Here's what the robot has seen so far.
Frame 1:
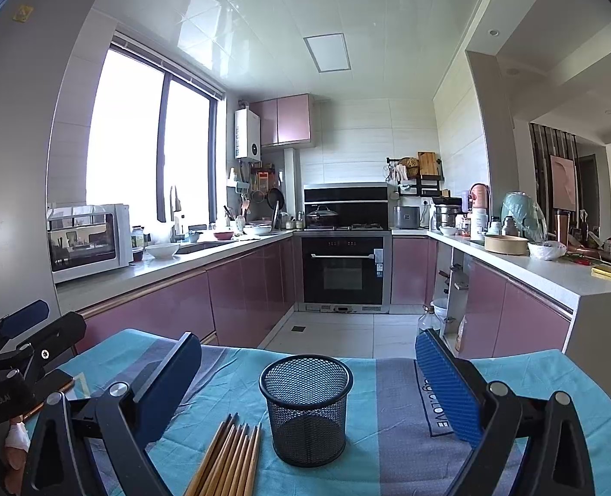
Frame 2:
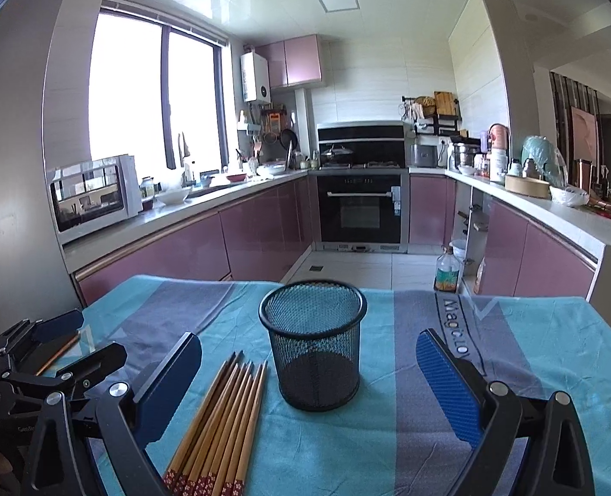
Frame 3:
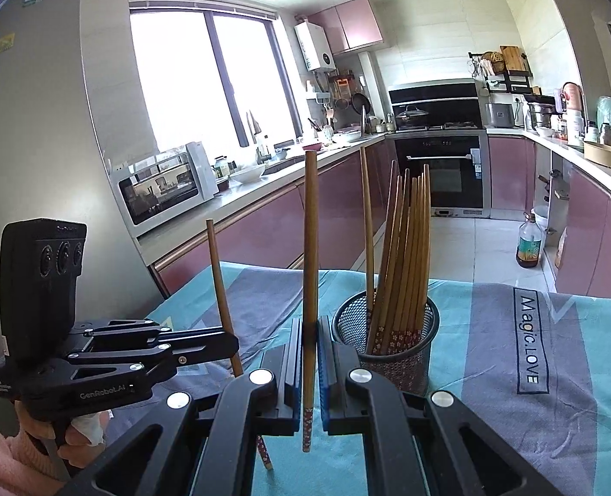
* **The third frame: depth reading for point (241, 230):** 0.9m
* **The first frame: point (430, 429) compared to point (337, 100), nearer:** Point (430, 429)
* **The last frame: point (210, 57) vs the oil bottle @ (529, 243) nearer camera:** The oil bottle @ (529, 243)
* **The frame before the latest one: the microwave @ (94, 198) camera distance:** 0.7m
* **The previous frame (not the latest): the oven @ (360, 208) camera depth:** 2.4m
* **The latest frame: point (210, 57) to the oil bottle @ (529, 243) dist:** 2.4m
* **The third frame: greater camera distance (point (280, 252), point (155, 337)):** Point (280, 252)
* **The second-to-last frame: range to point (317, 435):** 0.2m
